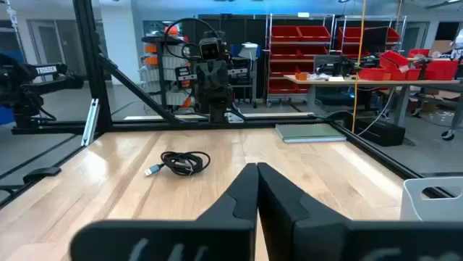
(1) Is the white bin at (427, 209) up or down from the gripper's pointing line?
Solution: down
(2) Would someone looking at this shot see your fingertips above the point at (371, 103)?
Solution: no
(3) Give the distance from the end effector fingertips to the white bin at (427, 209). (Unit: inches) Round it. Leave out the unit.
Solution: 13
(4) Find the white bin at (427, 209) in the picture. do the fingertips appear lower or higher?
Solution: higher
